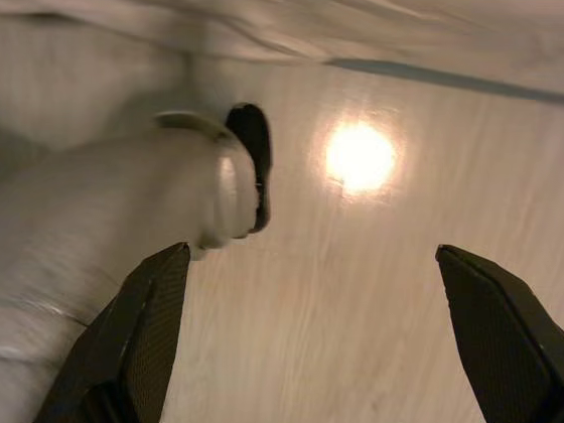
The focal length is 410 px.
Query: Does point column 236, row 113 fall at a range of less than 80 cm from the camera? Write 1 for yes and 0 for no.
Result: 1
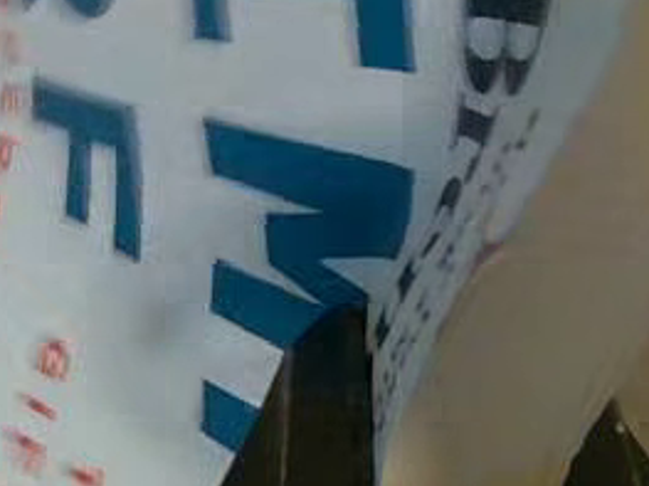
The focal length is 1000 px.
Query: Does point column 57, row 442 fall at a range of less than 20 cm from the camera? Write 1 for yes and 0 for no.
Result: 1
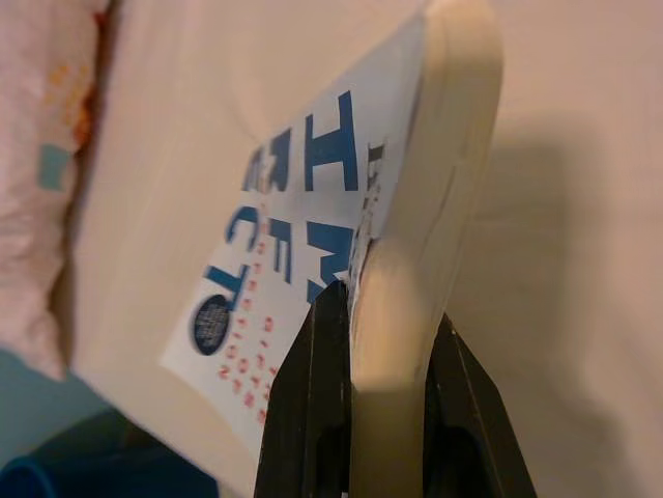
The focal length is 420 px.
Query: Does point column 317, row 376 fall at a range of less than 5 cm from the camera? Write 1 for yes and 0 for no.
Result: 0
